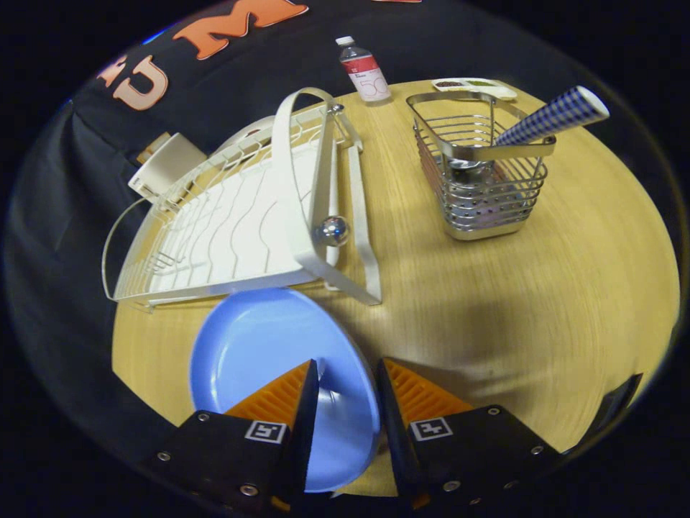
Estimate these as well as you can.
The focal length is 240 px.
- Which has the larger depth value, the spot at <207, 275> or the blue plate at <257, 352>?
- The spot at <207, 275>.
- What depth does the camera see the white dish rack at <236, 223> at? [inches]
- Approx. 11.1in.
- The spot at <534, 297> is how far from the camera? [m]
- Approx. 0.127m.
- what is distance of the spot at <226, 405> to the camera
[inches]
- Approx. 6.0in.
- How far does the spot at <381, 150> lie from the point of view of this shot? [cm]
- Approx. 26.3cm.
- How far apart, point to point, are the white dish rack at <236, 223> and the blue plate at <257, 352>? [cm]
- Approx. 19.3cm.
